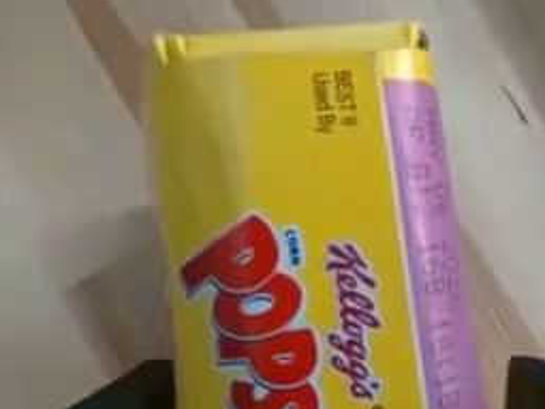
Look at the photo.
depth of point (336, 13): 9 inches.
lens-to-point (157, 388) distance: 4 inches.
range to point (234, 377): 3 inches.
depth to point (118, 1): 9 inches.
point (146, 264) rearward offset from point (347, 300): 5 inches.
